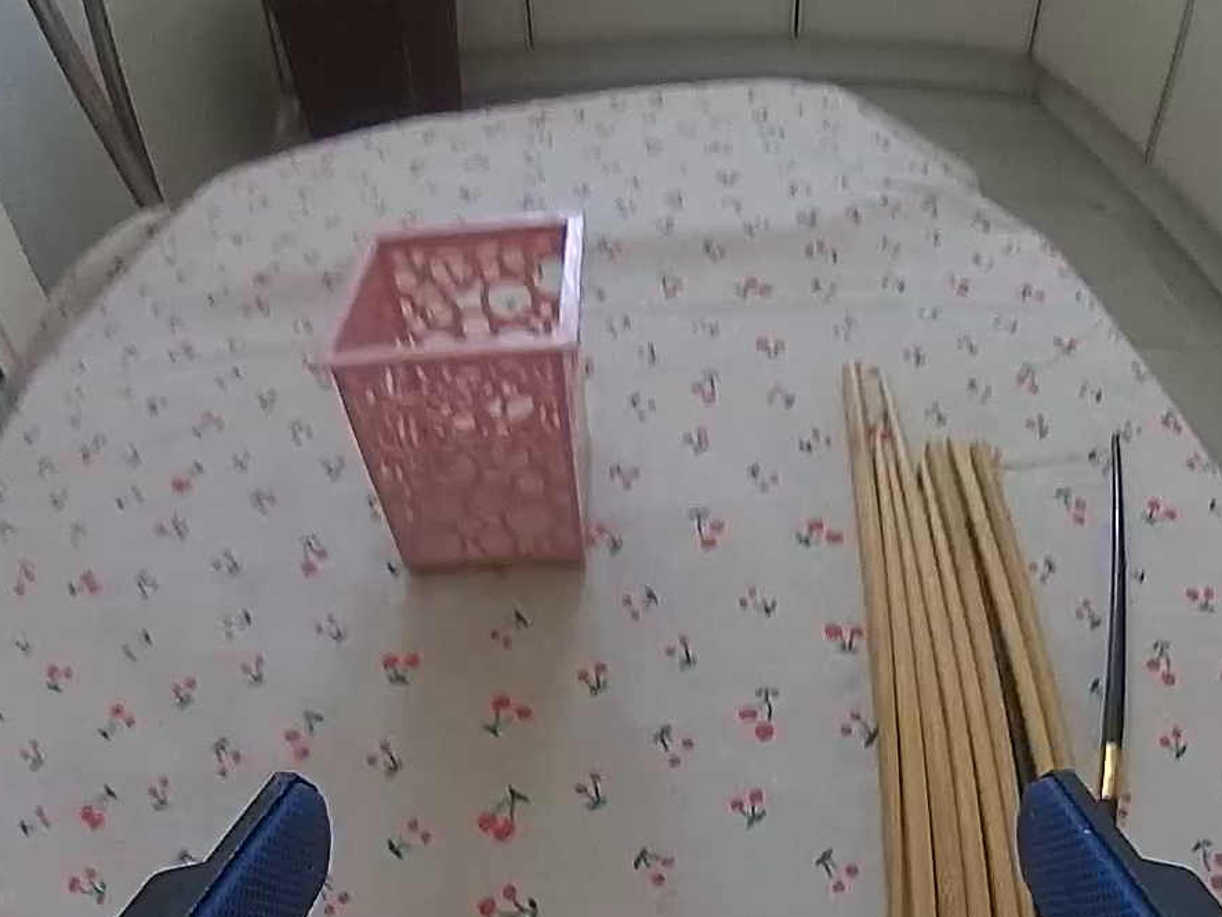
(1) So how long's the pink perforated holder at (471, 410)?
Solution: Approximately 0.120 meters.
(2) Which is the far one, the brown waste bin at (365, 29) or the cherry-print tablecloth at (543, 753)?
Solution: The farther one is the brown waste bin.
